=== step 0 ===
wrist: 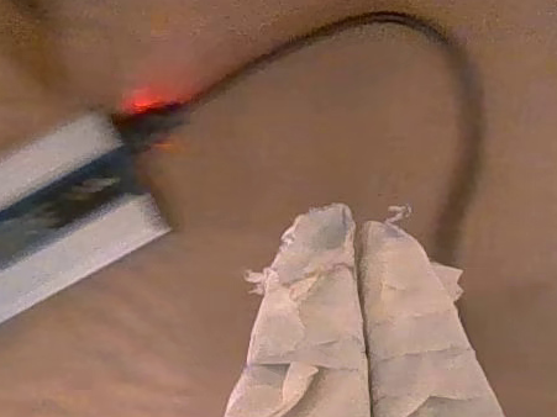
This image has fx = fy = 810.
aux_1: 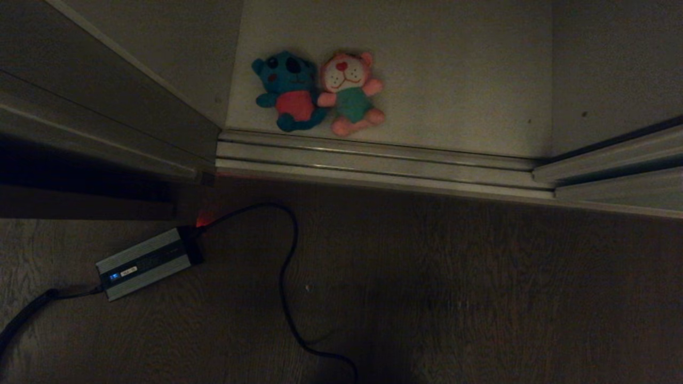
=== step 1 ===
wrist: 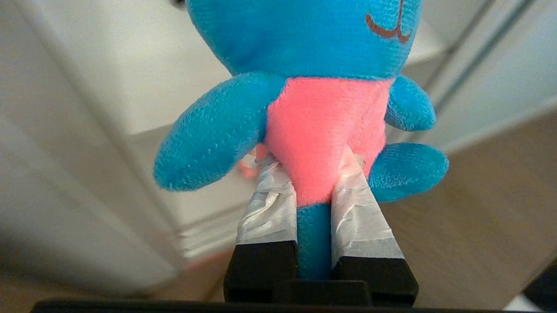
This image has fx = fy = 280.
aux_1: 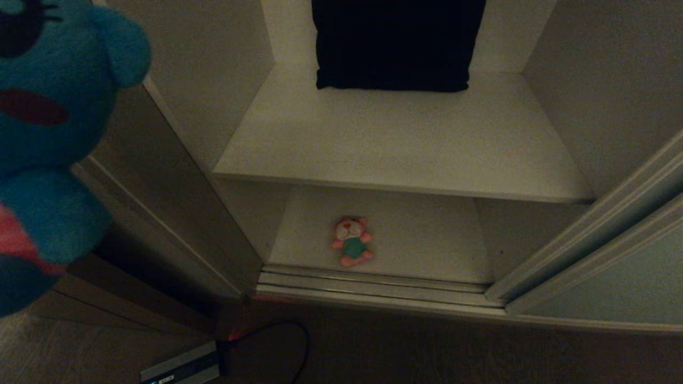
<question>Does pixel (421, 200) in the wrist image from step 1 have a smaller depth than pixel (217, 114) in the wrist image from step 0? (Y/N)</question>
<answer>N</answer>
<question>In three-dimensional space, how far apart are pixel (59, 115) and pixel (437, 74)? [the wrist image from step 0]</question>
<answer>285 millimetres</answer>
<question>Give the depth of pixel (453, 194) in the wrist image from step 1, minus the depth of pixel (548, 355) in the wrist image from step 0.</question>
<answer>475 millimetres</answer>
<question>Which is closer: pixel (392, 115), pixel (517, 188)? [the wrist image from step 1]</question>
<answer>Pixel (392, 115)</answer>
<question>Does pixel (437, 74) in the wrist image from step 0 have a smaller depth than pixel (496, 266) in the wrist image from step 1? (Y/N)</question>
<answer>Y</answer>
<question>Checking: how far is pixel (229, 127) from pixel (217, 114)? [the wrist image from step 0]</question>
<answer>13 millimetres</answer>
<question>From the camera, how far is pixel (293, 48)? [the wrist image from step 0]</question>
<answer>612 millimetres</answer>
